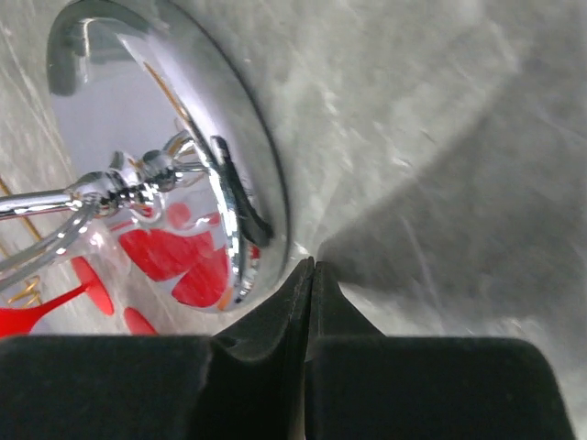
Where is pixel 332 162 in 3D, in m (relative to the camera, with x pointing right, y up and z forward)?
(0.013, 0.018, 0.127)

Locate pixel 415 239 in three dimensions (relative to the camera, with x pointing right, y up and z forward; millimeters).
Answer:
(37, -6, 117)

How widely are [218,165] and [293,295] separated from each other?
54 millimetres

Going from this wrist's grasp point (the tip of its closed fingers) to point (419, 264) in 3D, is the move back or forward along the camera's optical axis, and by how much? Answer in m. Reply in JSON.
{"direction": "back", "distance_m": 0.029}

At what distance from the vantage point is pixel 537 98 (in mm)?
79

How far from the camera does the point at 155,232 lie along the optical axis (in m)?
0.191

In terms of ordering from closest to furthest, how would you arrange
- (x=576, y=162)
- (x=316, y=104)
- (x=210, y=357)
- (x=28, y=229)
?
(x=210, y=357), (x=576, y=162), (x=316, y=104), (x=28, y=229)

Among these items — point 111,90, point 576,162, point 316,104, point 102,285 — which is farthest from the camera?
point 102,285

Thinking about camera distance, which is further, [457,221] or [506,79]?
[457,221]

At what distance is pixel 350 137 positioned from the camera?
118mm

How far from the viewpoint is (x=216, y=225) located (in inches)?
6.08

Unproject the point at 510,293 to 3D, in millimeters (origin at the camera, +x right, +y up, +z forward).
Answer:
(59, -20, 103)

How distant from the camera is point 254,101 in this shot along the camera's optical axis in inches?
5.47

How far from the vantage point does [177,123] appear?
143 mm

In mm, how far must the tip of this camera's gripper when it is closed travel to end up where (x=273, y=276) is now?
25

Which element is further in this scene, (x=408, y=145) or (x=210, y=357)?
(x=408, y=145)

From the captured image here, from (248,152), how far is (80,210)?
77 millimetres

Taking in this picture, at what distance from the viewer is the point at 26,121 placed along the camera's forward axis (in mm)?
331

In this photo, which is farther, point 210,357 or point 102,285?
point 102,285

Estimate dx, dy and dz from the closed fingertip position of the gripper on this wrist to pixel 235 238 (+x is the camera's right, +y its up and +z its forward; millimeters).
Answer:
(-29, 11, -4)

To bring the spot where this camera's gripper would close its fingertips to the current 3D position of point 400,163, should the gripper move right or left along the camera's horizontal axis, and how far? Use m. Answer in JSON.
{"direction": "right", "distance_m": 0.022}

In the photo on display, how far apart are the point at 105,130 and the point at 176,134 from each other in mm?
58

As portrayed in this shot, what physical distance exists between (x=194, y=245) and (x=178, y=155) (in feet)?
0.136

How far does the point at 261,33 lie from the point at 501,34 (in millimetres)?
72

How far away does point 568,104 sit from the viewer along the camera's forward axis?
7.6 centimetres

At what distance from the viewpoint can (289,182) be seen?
5.73 inches

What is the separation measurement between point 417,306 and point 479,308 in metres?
0.021
